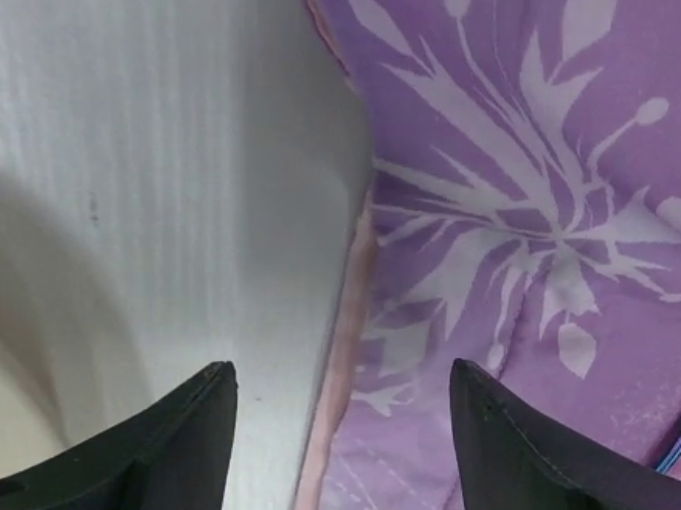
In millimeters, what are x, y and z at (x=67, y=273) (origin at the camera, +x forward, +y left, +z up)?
(138, 63, -4)

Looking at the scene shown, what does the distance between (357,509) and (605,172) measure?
4.83 inches

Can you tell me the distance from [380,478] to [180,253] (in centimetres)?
9.5

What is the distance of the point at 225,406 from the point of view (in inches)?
5.19

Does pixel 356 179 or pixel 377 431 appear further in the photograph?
pixel 377 431

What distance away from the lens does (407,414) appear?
0.172 meters

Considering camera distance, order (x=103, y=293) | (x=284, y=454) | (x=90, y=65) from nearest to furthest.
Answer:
(x=90, y=65) → (x=103, y=293) → (x=284, y=454)

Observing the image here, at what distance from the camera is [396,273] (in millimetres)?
152

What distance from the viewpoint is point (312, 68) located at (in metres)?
0.128

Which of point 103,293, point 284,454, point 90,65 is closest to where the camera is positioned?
point 90,65

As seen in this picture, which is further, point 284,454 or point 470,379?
point 284,454

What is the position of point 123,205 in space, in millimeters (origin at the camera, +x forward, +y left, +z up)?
(133, 48, 11)

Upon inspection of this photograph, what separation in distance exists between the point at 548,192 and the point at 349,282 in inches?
2.09

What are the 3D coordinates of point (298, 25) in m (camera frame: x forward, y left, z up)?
(0.124, 0.008, 0.045)

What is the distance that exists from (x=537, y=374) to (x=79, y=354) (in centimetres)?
12.4

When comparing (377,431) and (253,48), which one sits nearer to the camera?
(253,48)

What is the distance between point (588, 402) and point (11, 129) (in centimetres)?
16.8

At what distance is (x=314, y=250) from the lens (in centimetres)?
14.5

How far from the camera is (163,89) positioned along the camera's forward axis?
0.409 ft

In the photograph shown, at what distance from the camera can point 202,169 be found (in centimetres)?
13.3

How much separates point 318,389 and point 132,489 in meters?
0.090

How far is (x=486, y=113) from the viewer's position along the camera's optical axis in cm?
13.8

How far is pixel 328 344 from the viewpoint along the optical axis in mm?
158
